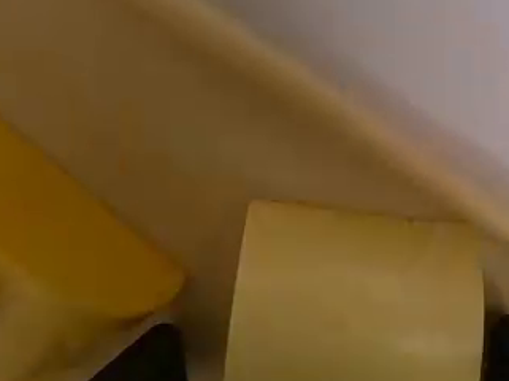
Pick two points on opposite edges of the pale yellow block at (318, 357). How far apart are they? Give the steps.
Actual span ≈ 3.1 cm
Endpoints: (227, 352), (480, 367)
Span in the image = √((480 - 227)² + (367 - 352)²) = 253 px
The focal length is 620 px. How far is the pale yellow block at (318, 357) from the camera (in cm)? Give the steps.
Distance = focal length · actual span / span in the image = 620 · 3.1 / 253 = 7.6 cm
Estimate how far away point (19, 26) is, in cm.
7.8
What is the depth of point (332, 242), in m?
0.08
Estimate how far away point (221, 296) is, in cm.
9.4
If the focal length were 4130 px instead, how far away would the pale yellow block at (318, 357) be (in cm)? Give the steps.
Distance = focal length · actual span / span in the image = 4130 · 3.1 / 253 = 50.6 cm
